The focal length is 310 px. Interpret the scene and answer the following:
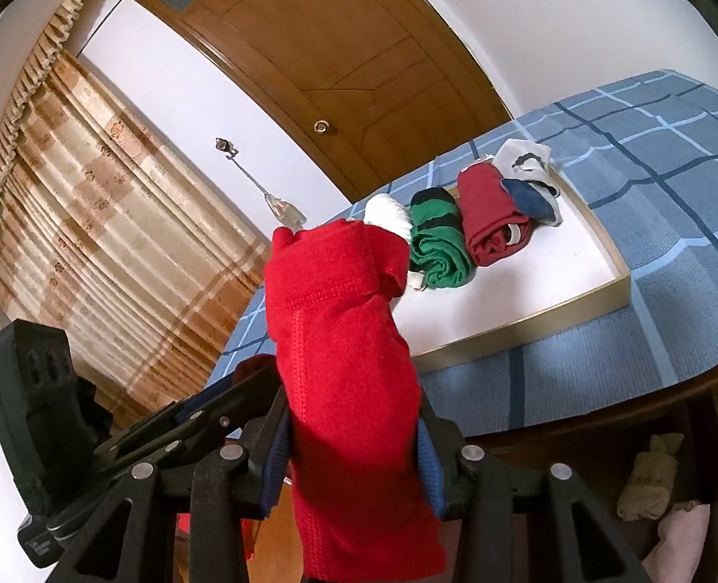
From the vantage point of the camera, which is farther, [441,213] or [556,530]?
[441,213]

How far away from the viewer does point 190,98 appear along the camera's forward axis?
1.063m

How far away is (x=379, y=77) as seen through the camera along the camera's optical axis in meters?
1.106

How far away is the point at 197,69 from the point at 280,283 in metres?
1.523

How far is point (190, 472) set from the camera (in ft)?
0.216

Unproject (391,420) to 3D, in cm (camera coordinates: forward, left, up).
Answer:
(9.0, -1.1, -4.0)

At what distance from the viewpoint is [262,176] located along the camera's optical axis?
1319 millimetres

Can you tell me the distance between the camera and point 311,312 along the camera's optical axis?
0.105m

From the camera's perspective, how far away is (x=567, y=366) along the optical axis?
169mm

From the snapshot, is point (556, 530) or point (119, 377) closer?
point (556, 530)

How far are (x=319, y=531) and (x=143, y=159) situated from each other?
1.517 metres

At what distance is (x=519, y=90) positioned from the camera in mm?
1029

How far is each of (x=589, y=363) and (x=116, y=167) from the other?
1.758 m

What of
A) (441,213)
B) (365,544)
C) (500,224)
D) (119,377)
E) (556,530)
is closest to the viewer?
(556,530)

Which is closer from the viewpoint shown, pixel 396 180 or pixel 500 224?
pixel 500 224

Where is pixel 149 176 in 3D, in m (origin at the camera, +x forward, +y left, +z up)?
(1.092, 0.939, 0.544)

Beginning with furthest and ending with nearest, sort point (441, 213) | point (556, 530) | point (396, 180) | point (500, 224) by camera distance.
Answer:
point (396, 180)
point (441, 213)
point (500, 224)
point (556, 530)

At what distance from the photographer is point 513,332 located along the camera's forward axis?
0.647ft

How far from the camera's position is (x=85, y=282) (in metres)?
1.349

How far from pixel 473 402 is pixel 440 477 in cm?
15.0

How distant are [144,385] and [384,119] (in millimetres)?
2364

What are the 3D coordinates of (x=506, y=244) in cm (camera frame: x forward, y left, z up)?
(26.8, -14.1, 4.6)

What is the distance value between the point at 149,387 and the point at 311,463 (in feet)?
8.128
